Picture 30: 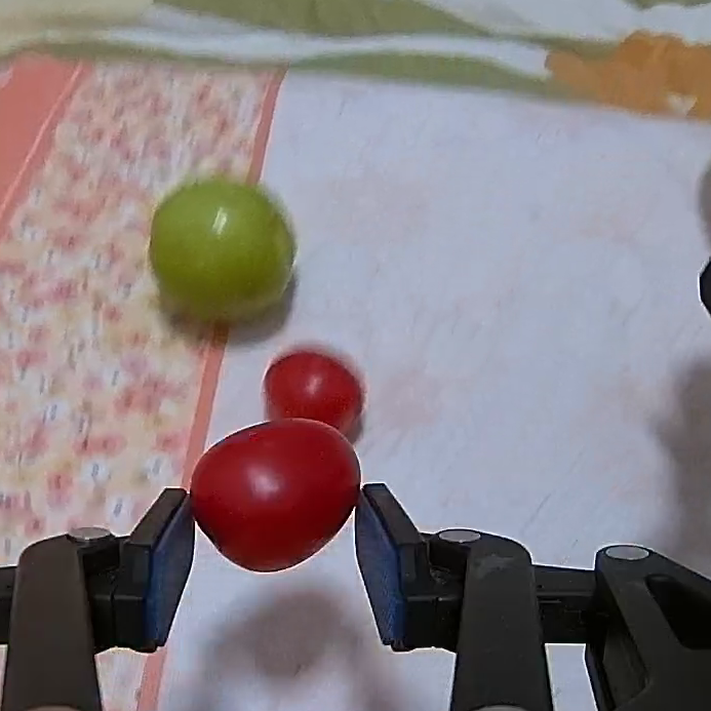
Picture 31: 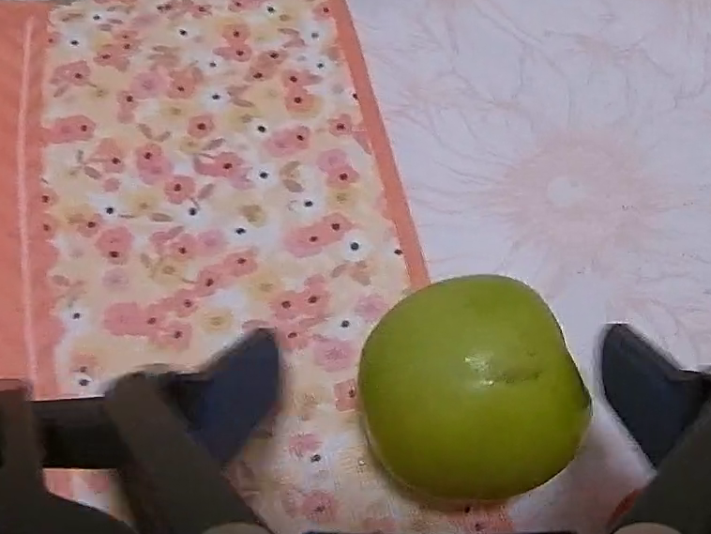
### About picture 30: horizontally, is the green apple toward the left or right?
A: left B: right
A

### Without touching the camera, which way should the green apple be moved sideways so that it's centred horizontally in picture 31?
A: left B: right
A

